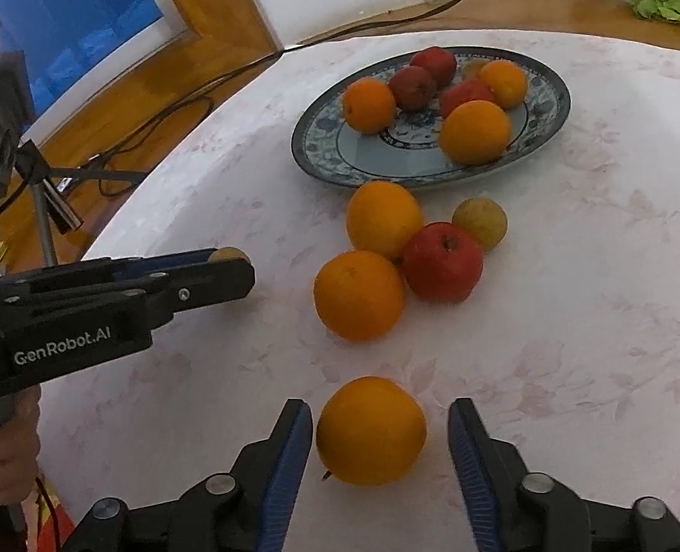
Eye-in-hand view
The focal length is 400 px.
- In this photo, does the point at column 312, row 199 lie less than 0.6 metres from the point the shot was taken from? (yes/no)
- Yes
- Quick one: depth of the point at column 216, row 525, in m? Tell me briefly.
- The depth of the point at column 216, row 525 is 0.063 metres.
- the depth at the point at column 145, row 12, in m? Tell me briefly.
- The depth of the point at column 145, row 12 is 0.605 metres.
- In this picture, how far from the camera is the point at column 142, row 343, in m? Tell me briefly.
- The distance between the lens and the point at column 142, row 343 is 0.116 metres.
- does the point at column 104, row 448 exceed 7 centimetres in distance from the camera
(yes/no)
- Yes
